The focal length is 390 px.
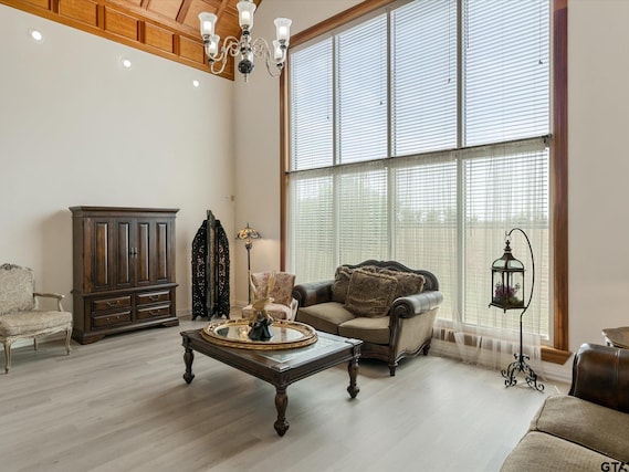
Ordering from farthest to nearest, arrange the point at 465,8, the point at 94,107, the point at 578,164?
the point at 94,107, the point at 465,8, the point at 578,164

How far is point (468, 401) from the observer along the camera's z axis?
10.9ft

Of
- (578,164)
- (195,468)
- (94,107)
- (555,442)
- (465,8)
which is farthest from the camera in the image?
(94,107)

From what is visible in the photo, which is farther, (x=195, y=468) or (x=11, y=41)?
(x=11, y=41)

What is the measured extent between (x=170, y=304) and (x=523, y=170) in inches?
191

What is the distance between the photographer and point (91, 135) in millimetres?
5308

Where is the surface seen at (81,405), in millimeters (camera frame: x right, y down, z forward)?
(-1929, 1399, 3138)

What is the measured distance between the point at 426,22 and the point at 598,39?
1.86 m

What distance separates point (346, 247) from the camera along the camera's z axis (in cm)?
550

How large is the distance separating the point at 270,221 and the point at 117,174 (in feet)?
8.05

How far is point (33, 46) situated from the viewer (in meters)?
4.79

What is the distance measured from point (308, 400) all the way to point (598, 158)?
11.1 ft

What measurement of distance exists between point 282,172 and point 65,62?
3.35 metres

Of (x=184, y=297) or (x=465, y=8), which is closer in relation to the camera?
(x=465, y=8)

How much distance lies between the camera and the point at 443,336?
457 cm

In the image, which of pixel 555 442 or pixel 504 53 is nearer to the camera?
pixel 555 442

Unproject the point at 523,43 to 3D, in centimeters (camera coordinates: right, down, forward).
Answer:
(215, -199, 410)

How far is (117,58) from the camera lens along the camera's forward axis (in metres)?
5.56

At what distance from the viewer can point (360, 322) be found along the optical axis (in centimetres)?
421

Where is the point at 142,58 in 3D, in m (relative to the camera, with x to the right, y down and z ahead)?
(-2.63, -2.71, 5.82)

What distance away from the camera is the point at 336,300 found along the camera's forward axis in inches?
195

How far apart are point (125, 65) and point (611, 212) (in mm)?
6264

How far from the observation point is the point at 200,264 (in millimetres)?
6191
